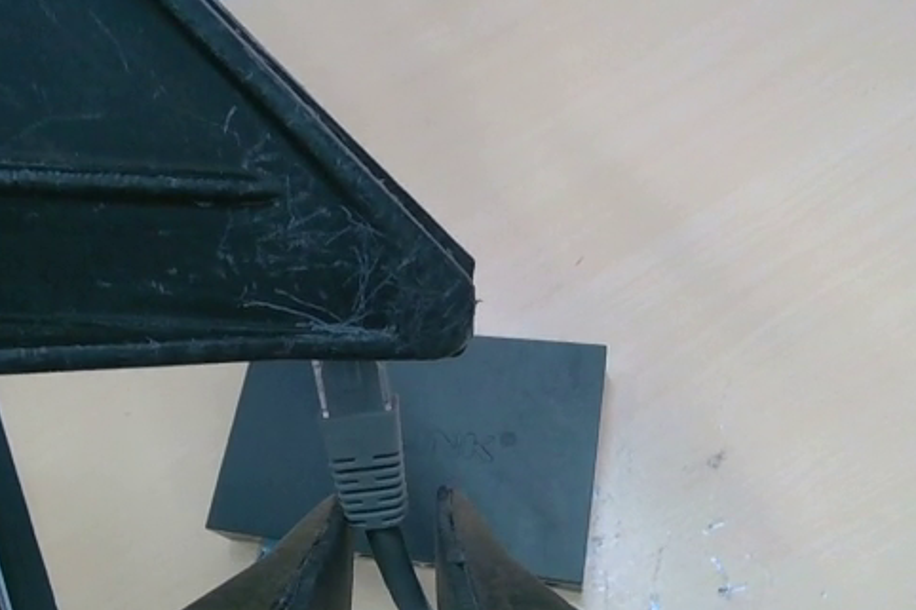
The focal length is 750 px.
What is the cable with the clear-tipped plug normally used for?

It is used to connect devices to a wired computer network.

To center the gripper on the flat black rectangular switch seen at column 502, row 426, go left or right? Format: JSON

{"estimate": "right"}

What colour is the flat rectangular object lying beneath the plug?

Dark grey or black

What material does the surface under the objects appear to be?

Wood

